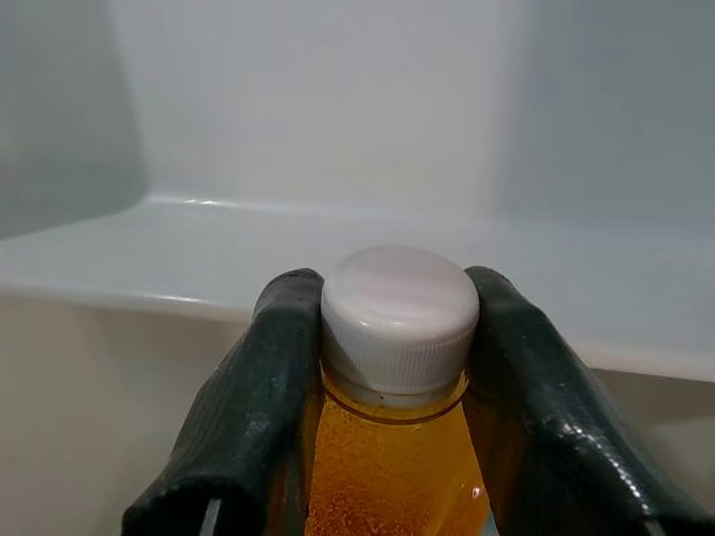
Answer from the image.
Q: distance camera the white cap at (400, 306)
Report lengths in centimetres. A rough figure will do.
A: 7
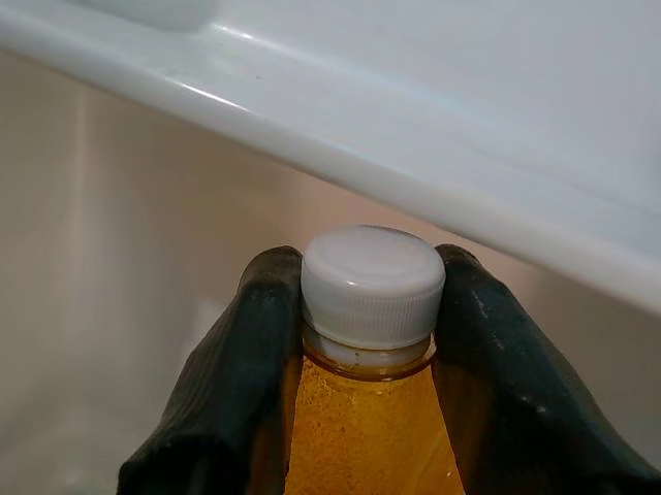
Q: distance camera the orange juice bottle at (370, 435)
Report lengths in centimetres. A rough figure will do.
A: 8
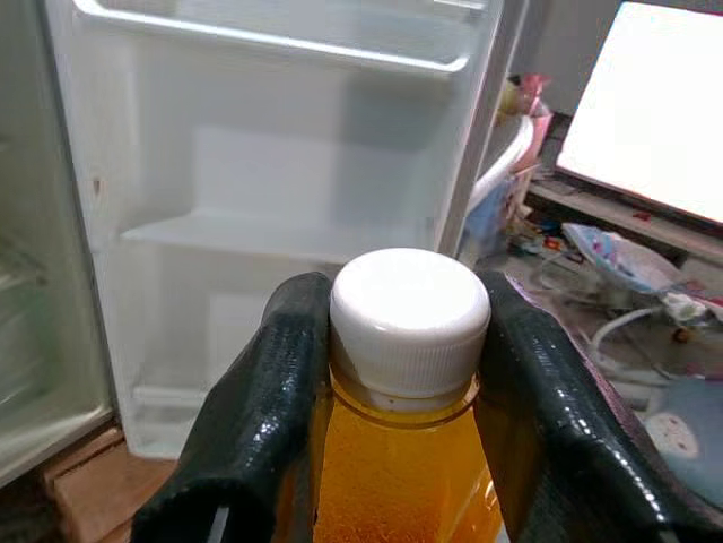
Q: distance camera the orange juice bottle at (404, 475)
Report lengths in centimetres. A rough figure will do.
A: 9
